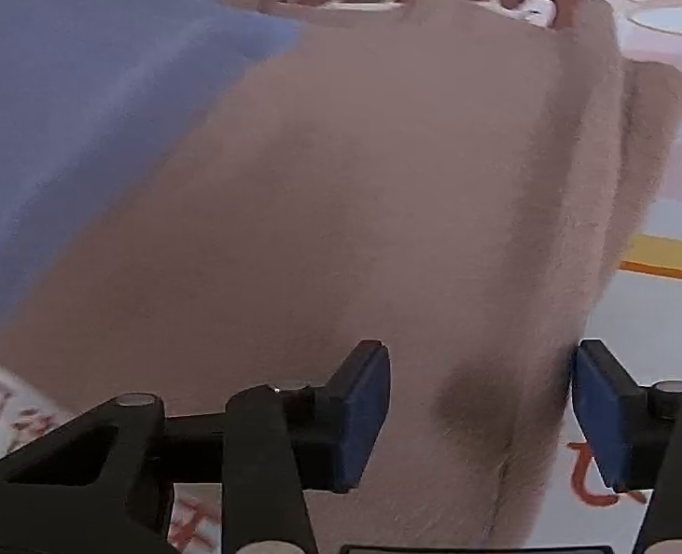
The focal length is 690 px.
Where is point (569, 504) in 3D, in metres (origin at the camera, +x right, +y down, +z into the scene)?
(0.058, 0.062, 0.173)

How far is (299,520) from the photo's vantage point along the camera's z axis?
67 millimetres

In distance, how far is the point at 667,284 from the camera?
0.197m

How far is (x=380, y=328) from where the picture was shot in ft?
0.578

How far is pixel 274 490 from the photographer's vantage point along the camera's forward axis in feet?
0.240

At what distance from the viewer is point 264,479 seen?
0.076 meters

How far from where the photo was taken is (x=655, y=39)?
0.258m

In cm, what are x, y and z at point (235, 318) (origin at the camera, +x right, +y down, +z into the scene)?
(-3.0, 1.2, 19.8)

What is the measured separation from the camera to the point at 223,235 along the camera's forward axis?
218mm

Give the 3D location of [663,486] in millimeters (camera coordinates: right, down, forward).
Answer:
(34, 24, 67)

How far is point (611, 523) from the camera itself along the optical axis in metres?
0.165

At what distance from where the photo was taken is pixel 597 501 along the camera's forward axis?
170 mm
